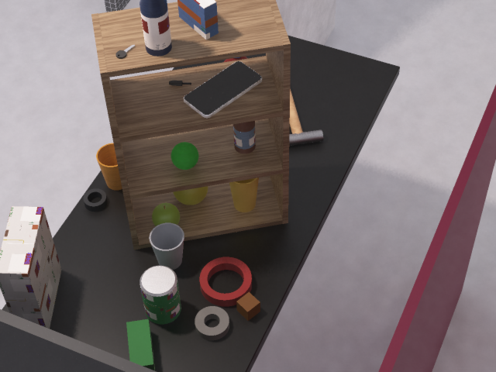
What depth does the camera see the box at (200, 15) at?
Options: 309 cm | 97 cm | 173 cm
Answer:
173 cm
What depth does the camera see the cup at (167, 244) at?
Options: 209 cm | 127 cm | 344 cm | 77 cm
Answer:
209 cm
What depth does the camera see the bottle at (244, 137) at?
Options: 102 cm | 200 cm
Answer:
200 cm
